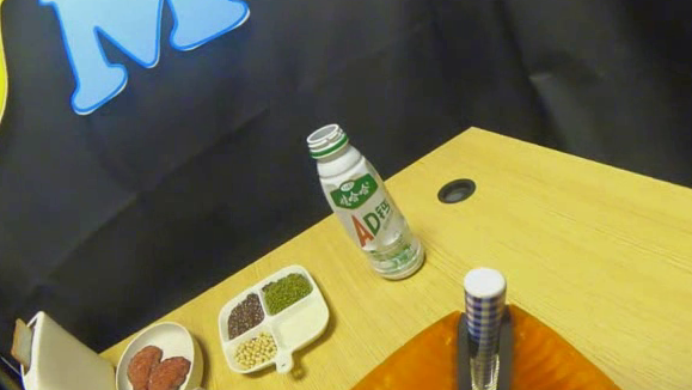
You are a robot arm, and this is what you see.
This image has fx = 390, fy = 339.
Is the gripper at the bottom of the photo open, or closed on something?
The gripper appears closed on an upright object with a blue and white checked pattern.

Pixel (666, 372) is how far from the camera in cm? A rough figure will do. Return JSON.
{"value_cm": 18}

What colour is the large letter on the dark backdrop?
The large letter on the backdrop is light blue.

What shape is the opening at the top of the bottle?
The opening at the top of the bottle is round.

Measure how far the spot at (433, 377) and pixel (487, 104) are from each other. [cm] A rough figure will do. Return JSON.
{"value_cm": 84}

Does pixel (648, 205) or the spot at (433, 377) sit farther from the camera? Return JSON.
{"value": "pixel (648, 205)"}

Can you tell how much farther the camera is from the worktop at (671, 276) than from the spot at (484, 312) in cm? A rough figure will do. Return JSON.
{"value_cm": 13}

